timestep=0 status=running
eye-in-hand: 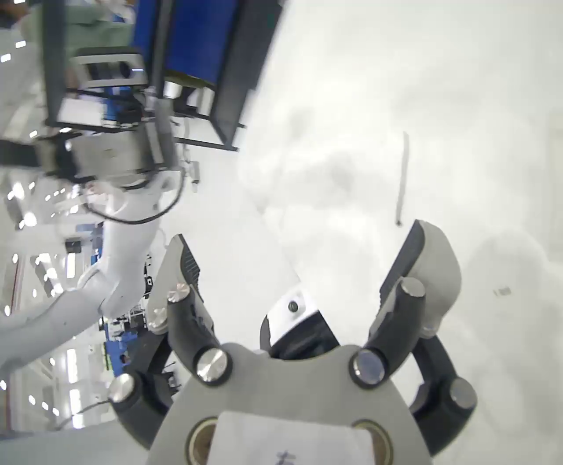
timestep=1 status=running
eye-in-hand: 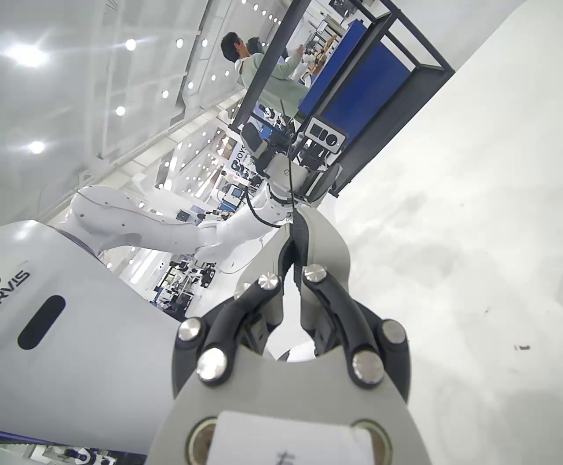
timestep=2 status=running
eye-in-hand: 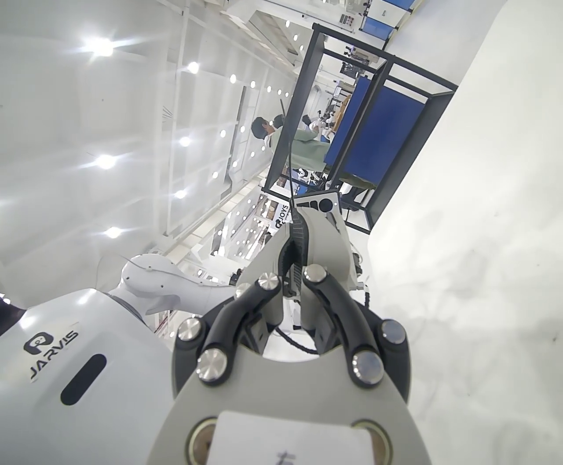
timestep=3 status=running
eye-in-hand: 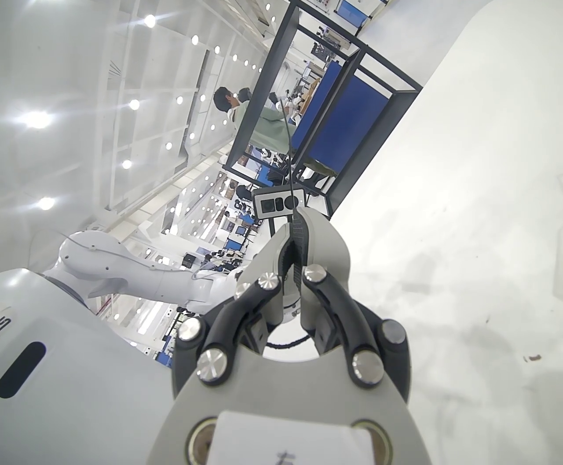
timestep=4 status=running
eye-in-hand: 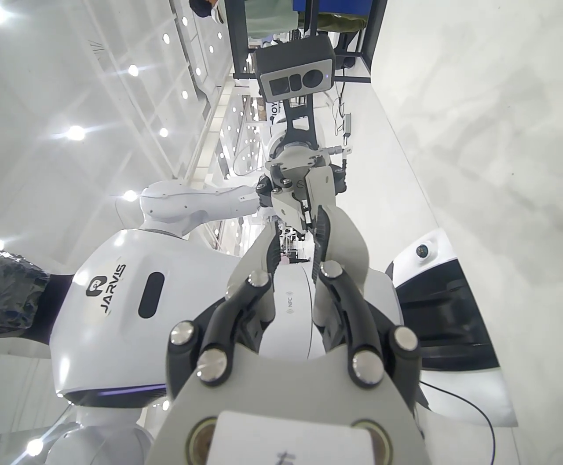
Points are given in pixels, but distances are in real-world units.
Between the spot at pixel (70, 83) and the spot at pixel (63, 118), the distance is 495 mm.
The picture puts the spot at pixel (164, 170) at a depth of 4557 mm.
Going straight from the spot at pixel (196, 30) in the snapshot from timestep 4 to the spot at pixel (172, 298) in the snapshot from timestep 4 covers 6628 mm.
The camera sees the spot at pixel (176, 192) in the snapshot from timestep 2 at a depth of 4805 mm.
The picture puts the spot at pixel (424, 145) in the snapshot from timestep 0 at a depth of 205 mm.
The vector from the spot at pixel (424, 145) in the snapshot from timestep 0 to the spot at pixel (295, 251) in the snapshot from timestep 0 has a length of 226 mm.
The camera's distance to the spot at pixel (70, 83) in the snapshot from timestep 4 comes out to 2571 mm.
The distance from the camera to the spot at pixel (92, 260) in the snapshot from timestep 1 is 324 mm.
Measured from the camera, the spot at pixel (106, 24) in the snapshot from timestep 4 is 2868 mm away.
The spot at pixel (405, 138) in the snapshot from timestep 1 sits 479 mm from the camera.
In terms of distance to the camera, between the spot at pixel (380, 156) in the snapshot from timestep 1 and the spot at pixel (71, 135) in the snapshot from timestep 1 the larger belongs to the spot at pixel (71, 135) in the snapshot from timestep 1.
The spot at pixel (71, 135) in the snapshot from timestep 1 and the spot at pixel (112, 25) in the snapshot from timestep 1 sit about 1830 mm from each other.
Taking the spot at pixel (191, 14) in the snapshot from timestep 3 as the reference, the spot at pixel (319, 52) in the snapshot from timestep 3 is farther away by 882 mm.
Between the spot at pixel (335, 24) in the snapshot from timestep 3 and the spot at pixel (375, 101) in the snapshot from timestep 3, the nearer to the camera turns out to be the spot at pixel (335, 24) in the snapshot from timestep 3.
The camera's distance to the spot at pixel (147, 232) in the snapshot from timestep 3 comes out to 4942 mm.
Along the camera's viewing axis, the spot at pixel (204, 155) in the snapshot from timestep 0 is 2491 mm out.
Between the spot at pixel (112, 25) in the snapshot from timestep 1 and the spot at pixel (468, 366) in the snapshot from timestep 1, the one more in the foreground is the spot at pixel (468, 366) in the snapshot from timestep 1.
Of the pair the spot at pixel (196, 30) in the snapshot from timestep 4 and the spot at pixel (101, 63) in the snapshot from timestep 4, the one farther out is the spot at pixel (196, 30) in the snapshot from timestep 4.
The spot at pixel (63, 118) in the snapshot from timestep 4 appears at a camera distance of 2590 mm.
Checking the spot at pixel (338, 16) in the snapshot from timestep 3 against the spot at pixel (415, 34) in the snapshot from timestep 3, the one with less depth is the spot at pixel (415, 34) in the snapshot from timestep 3.
